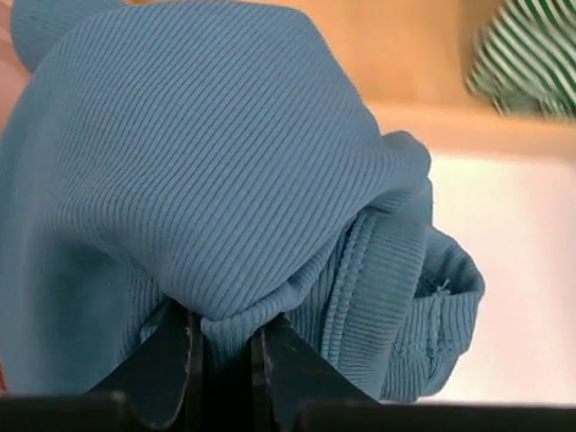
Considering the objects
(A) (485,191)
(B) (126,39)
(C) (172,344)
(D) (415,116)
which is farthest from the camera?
(A) (485,191)

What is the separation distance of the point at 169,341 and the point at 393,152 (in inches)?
2.42

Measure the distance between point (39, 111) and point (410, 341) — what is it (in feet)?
0.34

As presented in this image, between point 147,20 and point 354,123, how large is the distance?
54 millimetres

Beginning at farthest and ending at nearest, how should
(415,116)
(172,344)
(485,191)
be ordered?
(485,191)
(415,116)
(172,344)

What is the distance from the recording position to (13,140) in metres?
0.14

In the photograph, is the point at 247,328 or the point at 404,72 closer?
the point at 247,328

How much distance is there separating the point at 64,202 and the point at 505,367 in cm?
47.3

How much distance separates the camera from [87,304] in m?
0.12

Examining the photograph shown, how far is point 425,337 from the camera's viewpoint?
0.14 meters

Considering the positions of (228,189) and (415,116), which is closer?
(228,189)

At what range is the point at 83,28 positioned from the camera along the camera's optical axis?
0.430ft

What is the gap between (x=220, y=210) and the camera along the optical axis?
0.350 ft

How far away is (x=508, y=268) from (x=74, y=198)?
1.630 feet

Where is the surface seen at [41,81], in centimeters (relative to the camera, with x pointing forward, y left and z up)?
(13.0, 5.9, 3.2)

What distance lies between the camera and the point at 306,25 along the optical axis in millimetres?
152

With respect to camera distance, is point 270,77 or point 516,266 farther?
point 516,266

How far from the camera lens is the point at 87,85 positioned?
0.12m

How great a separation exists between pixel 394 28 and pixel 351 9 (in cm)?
5.0

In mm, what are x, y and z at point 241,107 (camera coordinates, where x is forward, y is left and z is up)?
(121, 10, 23)

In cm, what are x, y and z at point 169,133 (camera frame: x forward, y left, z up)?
(11.5, 2.5, 1.7)

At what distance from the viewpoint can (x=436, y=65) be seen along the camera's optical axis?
601 millimetres

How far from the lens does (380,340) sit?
122 millimetres
